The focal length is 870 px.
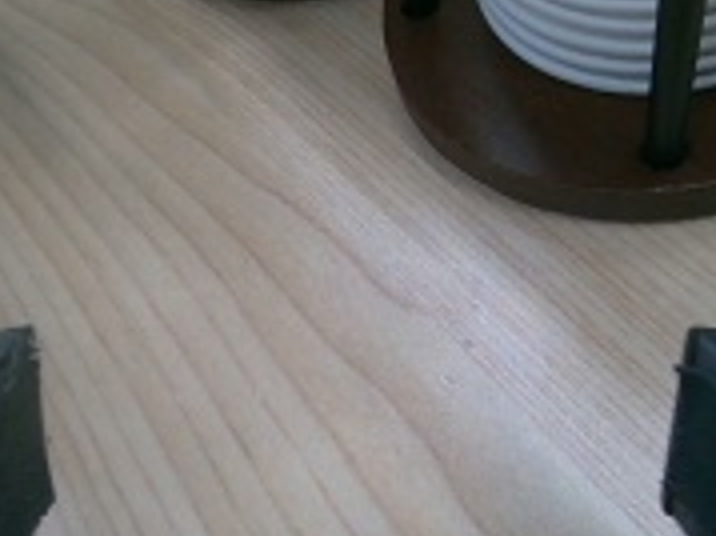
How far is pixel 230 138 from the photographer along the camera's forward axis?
8.13 inches

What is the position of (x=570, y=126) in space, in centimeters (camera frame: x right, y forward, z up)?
(4.0, 17.1, 2.7)

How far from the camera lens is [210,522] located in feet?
0.529

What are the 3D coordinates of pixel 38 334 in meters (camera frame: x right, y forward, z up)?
(-0.074, 0.193, -0.015)

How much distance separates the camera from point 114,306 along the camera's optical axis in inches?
7.54

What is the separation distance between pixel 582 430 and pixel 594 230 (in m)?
0.040

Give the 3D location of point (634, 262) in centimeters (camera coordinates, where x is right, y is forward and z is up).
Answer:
(5.1, 16.6, 0.1)

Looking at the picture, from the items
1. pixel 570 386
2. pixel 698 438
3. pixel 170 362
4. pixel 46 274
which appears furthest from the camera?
pixel 46 274

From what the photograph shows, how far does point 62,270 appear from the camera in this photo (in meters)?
0.201

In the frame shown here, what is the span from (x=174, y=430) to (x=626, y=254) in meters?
0.094

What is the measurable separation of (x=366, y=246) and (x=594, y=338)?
5.0 cm

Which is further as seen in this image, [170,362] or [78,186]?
[78,186]

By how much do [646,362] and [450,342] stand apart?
3.5 centimetres

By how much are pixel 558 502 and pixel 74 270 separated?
0.393 feet

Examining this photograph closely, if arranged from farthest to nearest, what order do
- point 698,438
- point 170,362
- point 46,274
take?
point 46,274, point 170,362, point 698,438

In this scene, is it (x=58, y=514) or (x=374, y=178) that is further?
(x=374, y=178)

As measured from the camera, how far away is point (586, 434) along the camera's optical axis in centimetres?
15.2

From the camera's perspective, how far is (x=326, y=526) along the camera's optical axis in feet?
0.510

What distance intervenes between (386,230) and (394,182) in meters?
0.012

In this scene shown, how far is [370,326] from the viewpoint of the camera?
0.173 metres

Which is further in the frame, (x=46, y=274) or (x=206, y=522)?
(x=46, y=274)

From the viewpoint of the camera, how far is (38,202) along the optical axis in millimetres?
213

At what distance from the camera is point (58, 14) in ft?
0.808
